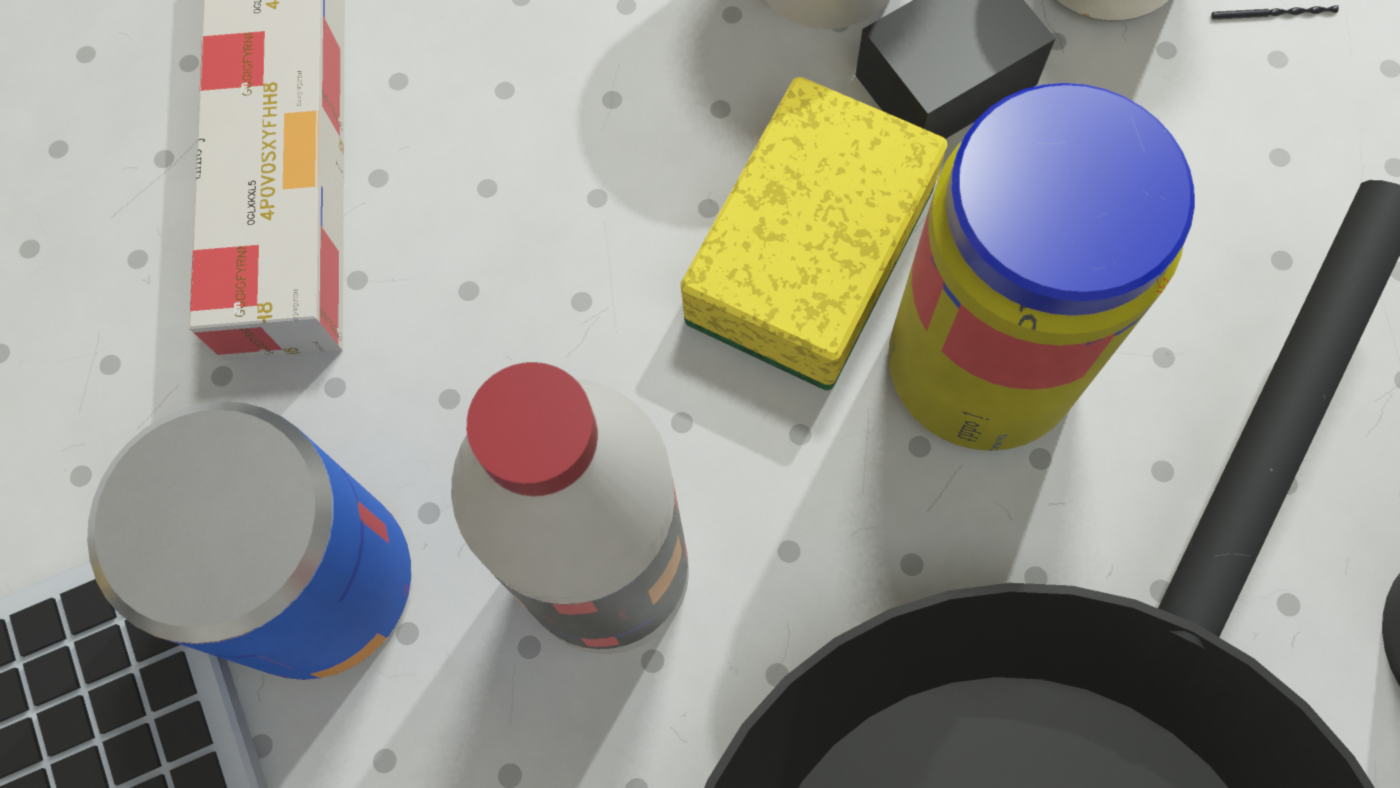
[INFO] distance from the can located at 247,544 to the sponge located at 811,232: 23 centimeters
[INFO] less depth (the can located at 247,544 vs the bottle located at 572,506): the bottle
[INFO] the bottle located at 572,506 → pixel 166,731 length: 22 centimeters
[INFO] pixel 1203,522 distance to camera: 46 centimeters
